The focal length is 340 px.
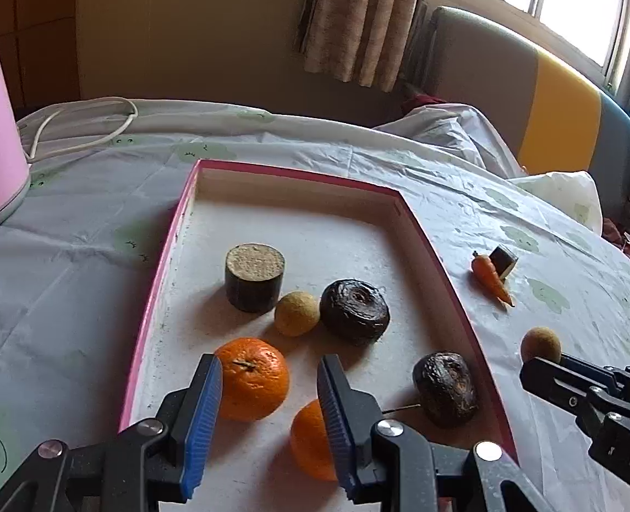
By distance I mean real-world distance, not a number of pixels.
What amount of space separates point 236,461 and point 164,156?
0.30m

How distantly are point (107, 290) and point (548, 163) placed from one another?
136.8 cm

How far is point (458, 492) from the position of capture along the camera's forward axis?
64 mm

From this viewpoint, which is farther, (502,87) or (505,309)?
(502,87)

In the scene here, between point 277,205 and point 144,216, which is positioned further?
point 277,205

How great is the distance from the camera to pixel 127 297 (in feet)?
0.61

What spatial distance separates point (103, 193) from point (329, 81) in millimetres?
1119

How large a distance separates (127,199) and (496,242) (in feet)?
1.28

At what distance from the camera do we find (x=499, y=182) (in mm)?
503

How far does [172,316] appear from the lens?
0.594 ft

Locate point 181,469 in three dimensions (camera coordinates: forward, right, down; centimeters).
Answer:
(6.2, -2.9, 4.9)

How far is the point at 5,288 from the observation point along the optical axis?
0.531ft

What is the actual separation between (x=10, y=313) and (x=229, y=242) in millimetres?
167

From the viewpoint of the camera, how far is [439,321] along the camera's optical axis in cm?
22.6

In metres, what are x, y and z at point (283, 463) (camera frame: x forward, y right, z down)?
(0.137, -0.012, 0.097)

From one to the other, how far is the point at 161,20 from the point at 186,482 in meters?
1.51

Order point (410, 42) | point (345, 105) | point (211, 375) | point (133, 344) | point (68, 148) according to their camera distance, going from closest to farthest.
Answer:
point (211, 375) < point (133, 344) < point (68, 148) < point (410, 42) < point (345, 105)

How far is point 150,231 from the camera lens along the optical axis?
234 millimetres

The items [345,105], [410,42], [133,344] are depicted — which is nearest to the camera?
[133,344]

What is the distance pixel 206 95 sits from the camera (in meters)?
1.24

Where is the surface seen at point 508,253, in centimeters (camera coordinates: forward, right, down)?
(29.1, 18.9, -0.5)

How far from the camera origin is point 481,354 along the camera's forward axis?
18.1 centimetres

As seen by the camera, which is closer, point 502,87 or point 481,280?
point 481,280
